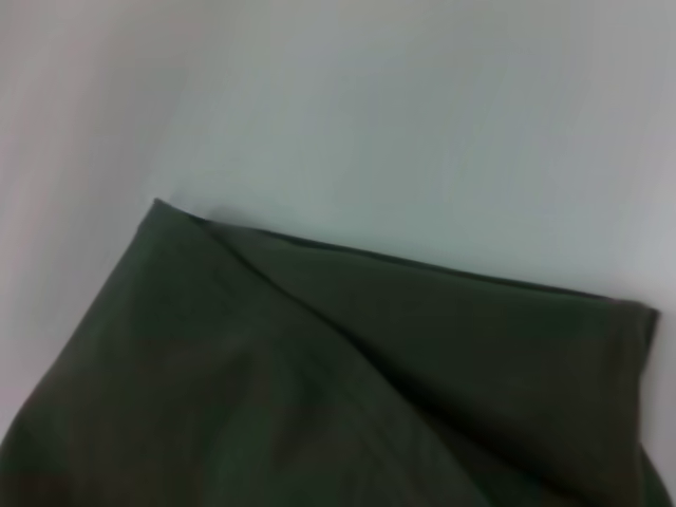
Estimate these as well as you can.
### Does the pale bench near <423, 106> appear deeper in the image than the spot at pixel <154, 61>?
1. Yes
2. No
2

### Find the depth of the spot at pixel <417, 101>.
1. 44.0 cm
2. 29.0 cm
2

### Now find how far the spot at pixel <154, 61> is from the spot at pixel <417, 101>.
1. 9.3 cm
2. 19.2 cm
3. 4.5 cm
2

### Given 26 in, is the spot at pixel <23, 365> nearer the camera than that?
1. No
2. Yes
2

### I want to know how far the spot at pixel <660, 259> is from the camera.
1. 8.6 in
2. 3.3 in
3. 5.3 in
1

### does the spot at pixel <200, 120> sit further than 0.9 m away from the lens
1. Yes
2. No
2

